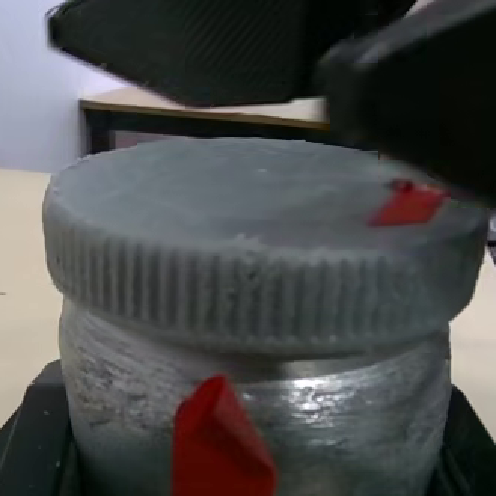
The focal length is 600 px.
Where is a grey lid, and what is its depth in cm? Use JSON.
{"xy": [190, 272], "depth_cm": 5.3}
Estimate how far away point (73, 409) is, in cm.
6.8
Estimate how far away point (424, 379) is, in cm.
6.0
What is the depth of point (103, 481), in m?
0.07
